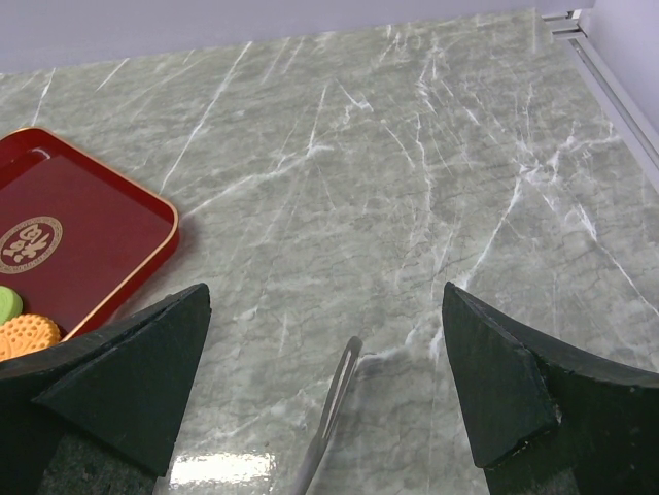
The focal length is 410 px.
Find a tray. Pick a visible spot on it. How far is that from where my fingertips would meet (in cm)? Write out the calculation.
Where the fingertips would meet: at (322, 296), depth ≈ 14.9 cm
Tray: at (93, 223), depth ≈ 32.9 cm
Forward = object depth − fingertip depth = 32.9 − 14.9 = 18.0 cm
Right of the fingertips ≈ -19.5 cm
Down from the fingertips ≈ -3.7 cm
Straight-line distance = √(forward² + right² + down²) = √(18.0² + (-19.5)² + (-3.7)²) = 26.8 cm
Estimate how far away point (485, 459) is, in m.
0.104
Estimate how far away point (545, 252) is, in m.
0.274
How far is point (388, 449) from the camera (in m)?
0.216
